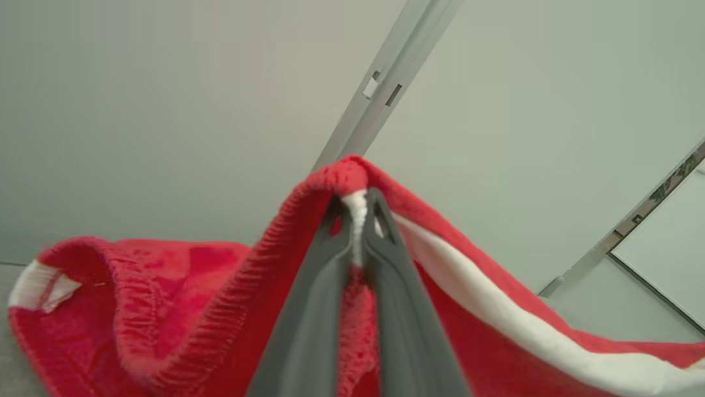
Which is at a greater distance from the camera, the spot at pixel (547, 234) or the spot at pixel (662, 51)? The spot at pixel (547, 234)
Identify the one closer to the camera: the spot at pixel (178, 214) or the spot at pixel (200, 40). The spot at pixel (200, 40)
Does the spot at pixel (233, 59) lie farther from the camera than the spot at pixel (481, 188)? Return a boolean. False
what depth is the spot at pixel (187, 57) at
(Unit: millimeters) 305 mm
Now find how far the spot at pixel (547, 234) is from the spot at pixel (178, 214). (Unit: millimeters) 802 mm
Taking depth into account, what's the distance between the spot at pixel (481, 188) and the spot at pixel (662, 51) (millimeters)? 416 mm
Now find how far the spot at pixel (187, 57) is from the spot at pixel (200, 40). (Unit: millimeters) 22 mm
